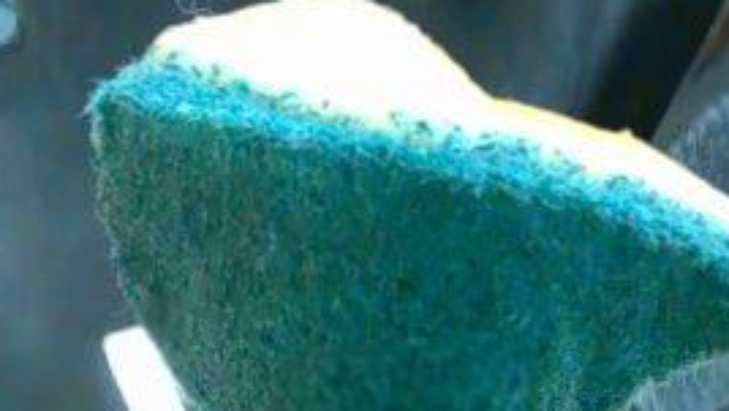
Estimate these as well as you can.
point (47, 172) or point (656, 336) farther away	point (47, 172)
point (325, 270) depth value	6.4 centimeters
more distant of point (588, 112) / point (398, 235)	point (588, 112)
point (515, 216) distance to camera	6.1 centimeters
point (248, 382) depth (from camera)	7.1 centimeters
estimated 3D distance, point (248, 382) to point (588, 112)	19.7 centimeters
